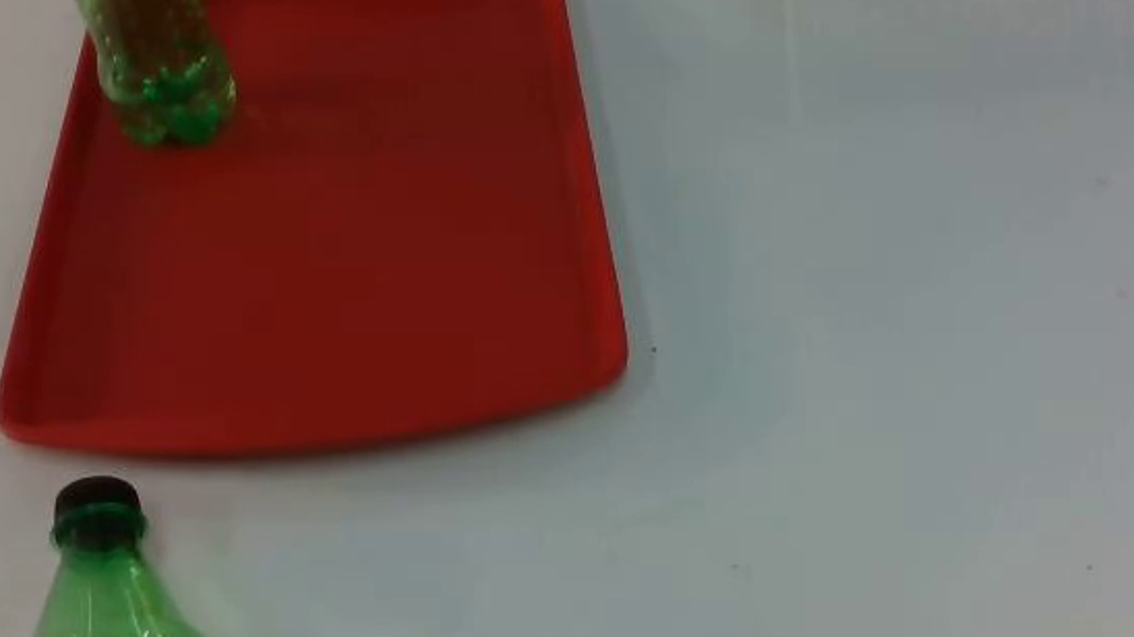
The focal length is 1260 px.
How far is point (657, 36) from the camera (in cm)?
68.4
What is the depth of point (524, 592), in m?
0.458
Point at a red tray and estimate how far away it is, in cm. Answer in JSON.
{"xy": [356, 255], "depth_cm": 57.8}
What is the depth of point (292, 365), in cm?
53.5
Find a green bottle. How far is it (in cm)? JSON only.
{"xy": [150, 27], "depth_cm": 59.2}
